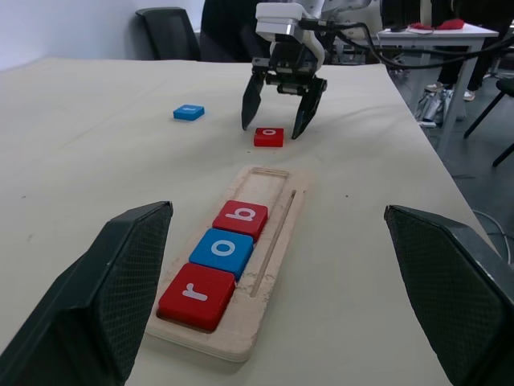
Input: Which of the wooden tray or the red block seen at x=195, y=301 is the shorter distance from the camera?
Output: Going with the red block.
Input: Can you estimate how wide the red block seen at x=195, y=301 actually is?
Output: Approximately 3.0 centimeters.
